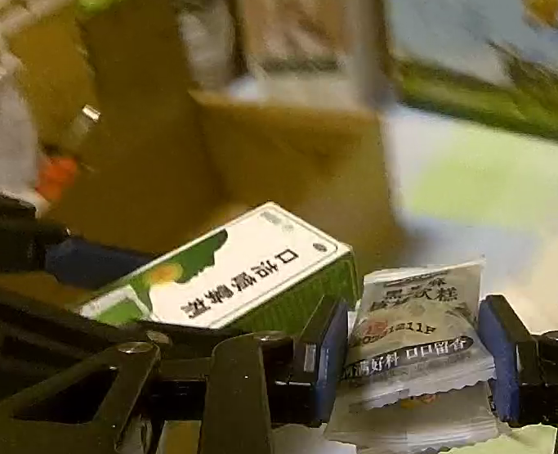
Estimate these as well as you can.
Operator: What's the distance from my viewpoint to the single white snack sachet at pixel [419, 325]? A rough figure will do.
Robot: Close to 13 centimetres.
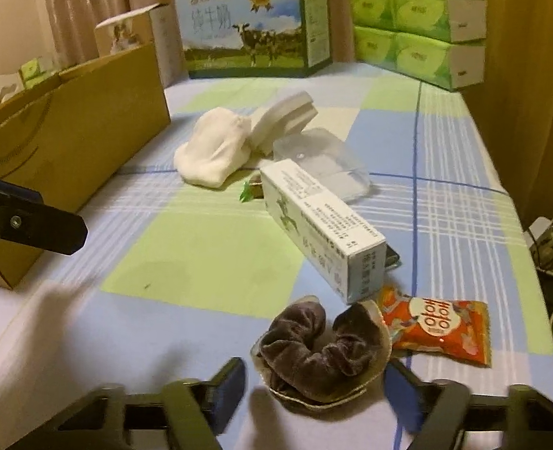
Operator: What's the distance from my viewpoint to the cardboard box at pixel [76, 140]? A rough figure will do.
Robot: Close to 34 centimetres.
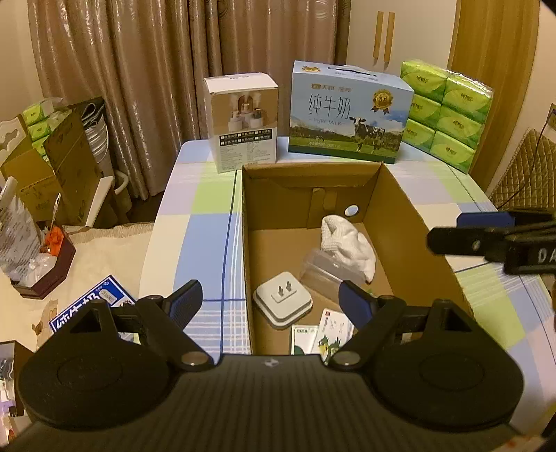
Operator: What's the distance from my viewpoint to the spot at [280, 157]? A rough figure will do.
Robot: Close to 59 centimetres.
